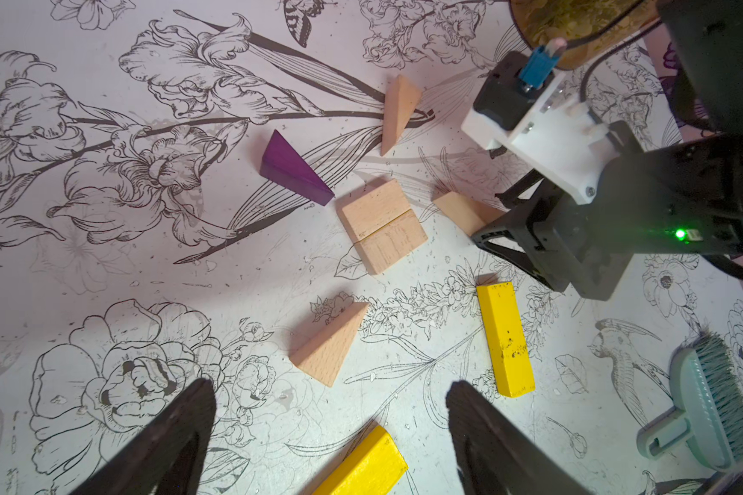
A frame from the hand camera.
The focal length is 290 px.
[request] Report the distance the tan rectangular block at pixel (402, 235) lies ahead of the fingertips along the gripper's heading.
[a] 15.7 centimeters [b] 31.3 centimeters
[reply] [a]
[request] distance left right from fingers to the tan rectangular block at pixel (402, 235)?
[a] right 5.9 centimeters [b] left 5.9 centimeters
[reply] [a]
